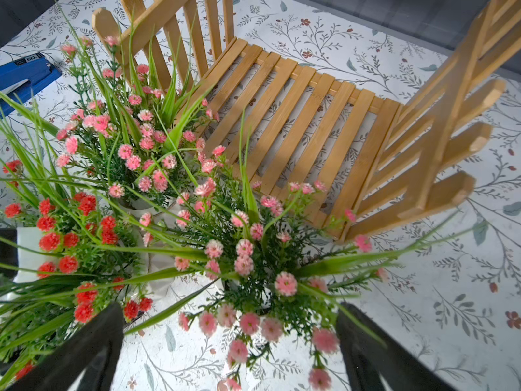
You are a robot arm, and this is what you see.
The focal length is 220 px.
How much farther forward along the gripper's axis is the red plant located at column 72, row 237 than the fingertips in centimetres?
6.0 cm.

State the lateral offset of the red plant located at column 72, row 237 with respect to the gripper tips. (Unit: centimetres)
11.4 cm left.

